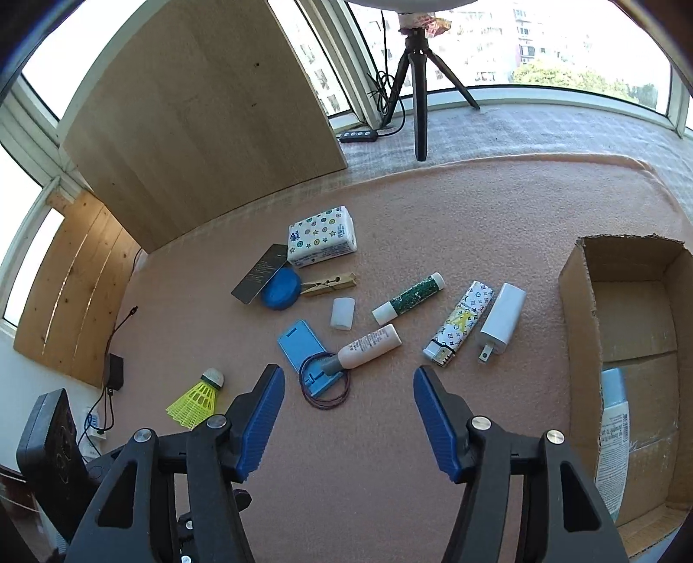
Q: In a mirrored copy of the camera image, which side of the blue cap near (x=280, y=294) would the patterned lighter appear on: right or left?
A: left
Q: The patterned lighter would fall on which page of a book spread, right or left, if the image is printed mirrored?
A: left
